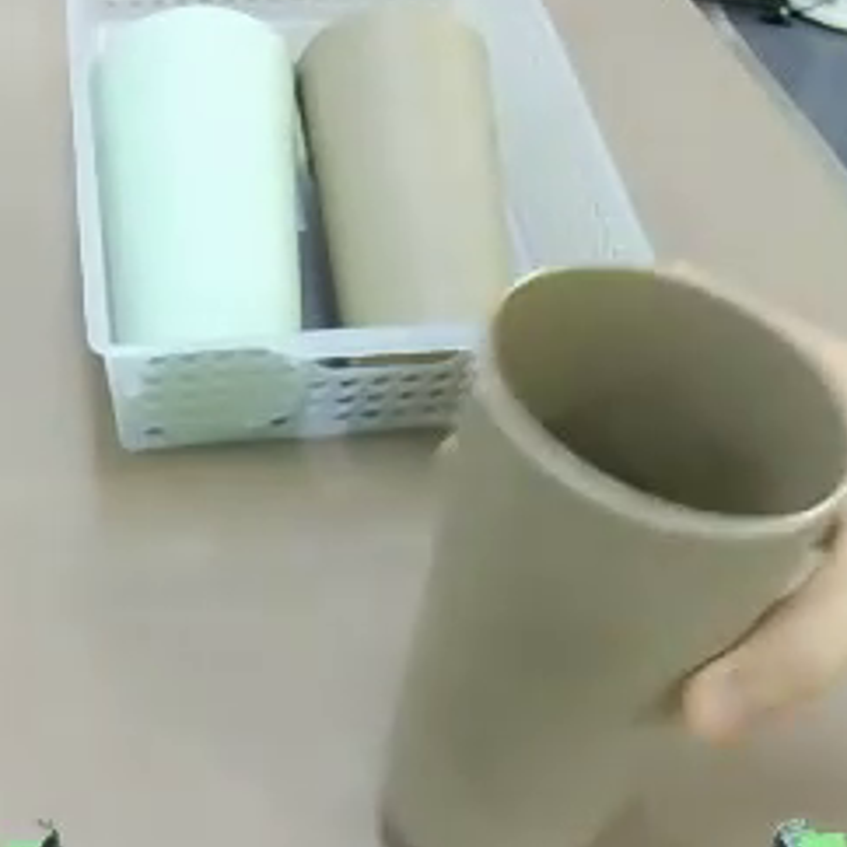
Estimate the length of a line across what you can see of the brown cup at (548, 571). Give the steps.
Physical size: about 6.8 cm
Endpoints: (440, 534), (737, 638)
Apparent size = sqrt((737 - 440)^2 + (638 - 534)^2) = 315 px
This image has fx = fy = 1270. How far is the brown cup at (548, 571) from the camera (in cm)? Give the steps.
Distance from the camera = focal length * physical size / apparent size = 1270 * 6.8 / 315 = 27.4 cm
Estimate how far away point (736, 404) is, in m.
0.279
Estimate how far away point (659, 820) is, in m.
0.392
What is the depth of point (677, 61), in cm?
77.0
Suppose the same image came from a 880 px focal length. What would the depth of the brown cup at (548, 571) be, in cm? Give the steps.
Distance from the camera = focal length * physical size / apparent size = 880 * 6.8 / 315 = 19.0 cm
